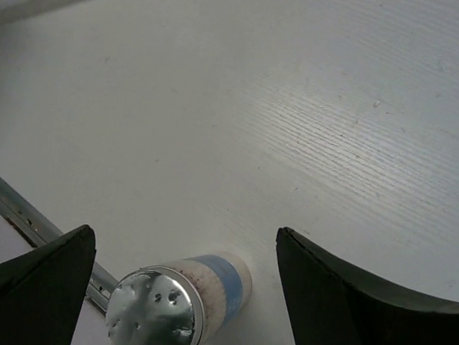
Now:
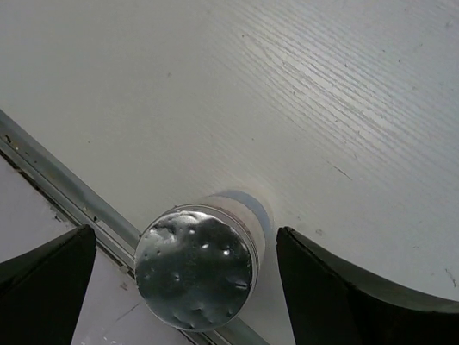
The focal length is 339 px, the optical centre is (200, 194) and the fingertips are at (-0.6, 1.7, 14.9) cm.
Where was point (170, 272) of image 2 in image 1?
[132, 322]
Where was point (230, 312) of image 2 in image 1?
out of view
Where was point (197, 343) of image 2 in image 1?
out of view
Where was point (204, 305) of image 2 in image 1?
out of view
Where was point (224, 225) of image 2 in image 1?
[172, 281]
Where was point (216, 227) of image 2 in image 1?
[166, 283]
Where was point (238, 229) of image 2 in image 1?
[186, 285]
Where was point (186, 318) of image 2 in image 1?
out of view
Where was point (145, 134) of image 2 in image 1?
[139, 211]
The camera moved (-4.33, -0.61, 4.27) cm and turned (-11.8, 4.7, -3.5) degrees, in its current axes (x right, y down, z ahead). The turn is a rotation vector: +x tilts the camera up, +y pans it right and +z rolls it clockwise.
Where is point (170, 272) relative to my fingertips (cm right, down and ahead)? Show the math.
Match in image 1: (132, 322)
Lens distortion: small
With the camera's turn undone = (132, 322) rotated by (11.8, -4.7, 3.5) degrees = (101, 244)
Disparity in x = 101 − 170 = -69 px
Pixels from centre = 101 − 200 = -99 px
Depth = (focal length × move right − pixels from centre × move ahead) / disparity = (339 × (-4.33) − (-99) × 4.27) / (-69) = (-1467.87 − (-422.73)) / (-69) = -1045.14 / (-69) = 15.1 cm
Right of the camera = (x − centre x) × depth / focal length = (170 − 200) × 15.1 / 339 = -1.3 cm
Down from the camera = (y − centre y) × depth / focal length = (272 − 194) × 15.1 / 339 = 3.5 cm
Offset = (right, down, depth) − fingertips = (-1.3, 3.5, 15.1) − (-0.6, 1.7, 14.9) = (-0.7, 1.8, 0.2) cm
Would the fingertips close on that exact spot? maybe
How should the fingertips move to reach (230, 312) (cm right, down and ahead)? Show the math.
Match in image 1: out of view, so can't triangulate
Depth ≈ 14.9 cm
Right of the camera = (x − centre x) × depth / focal length = (230 − 200) × 14.9 / 339 = 1.3 cm
Down from the camera = (y − centre y) × depth / focal length = (312 − 194) × 14.9 / 339 = 5.2 cm
Offset = (right, down, depth) − fingertips = (1.3, 5.2, 14.9) − (-0.6, 1.7, 14.9) = (1.9, 3.5, 0.0) cm
Would the fingertips close on that exact spot? no
